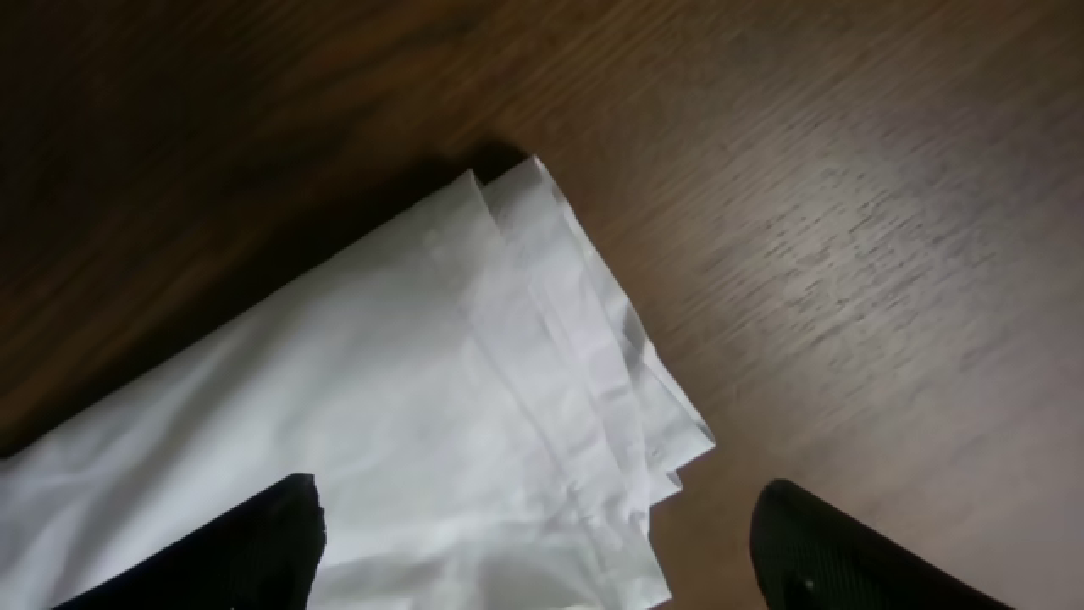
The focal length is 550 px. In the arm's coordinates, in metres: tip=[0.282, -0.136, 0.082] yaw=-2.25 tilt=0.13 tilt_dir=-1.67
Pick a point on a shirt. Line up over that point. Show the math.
Shirt: at (507, 390)
Spot straight below the gripper: (512, 337)
Error right in the picture ≈ -0.002 m
Error up in the picture ≈ -0.018 m
Picture right, in the arm's axes = (cos(yaw), sin(yaw)) = (cos(-2.25), sin(-2.25)) = (-0.628, -0.778)
Picture up, in the arm's axes = (-sin(yaw), cos(yaw)) = (0.778, -0.628)
Move = error right × picture right + error up × picture up = -0.002 × (-0.628, -0.778) + (-0.018) × (0.778, -0.628) = (-0.013, 0.013) m
Goal = tip + move = (0.282, -0.136) + (-0.013, 0.013) = (0.269, -0.123) m
Length of the move = √((-0.013)² + 0.013²) = 0.018 m
Lined up before moving (within 0.02 m)? 0.018 < 0.02, so yes
